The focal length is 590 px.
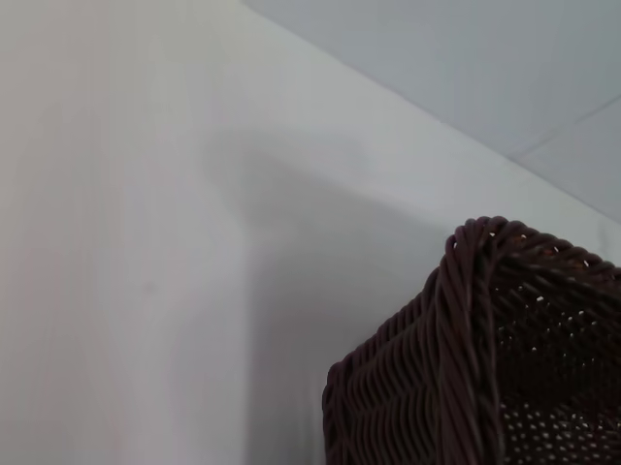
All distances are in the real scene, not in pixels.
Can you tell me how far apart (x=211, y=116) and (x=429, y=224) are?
204 mm

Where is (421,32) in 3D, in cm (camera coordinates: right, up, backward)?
(8.7, 15.1, -44.3)

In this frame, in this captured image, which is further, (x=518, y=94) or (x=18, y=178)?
(x=518, y=94)

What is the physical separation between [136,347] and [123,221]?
6.9 cm

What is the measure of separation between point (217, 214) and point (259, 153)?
64mm

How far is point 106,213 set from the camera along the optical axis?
0.313 meters

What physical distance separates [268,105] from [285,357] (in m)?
0.185

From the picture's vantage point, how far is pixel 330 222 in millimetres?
413

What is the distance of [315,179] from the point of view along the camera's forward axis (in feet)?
1.387

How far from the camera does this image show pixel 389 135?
501mm

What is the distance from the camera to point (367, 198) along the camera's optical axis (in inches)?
17.74

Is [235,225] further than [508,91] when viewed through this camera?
No

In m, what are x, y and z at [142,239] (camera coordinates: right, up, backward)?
(-0.087, -0.003, -0.320)

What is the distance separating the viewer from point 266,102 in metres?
0.425

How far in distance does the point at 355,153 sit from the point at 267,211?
115 millimetres

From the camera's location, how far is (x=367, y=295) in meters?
0.404

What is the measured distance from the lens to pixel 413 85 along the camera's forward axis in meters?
0.497

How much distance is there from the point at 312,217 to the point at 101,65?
0.532 feet

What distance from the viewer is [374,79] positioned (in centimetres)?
49.5

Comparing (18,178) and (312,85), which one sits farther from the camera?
(312,85)

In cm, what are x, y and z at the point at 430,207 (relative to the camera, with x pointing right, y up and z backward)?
(10.6, 2.3, -49.6)
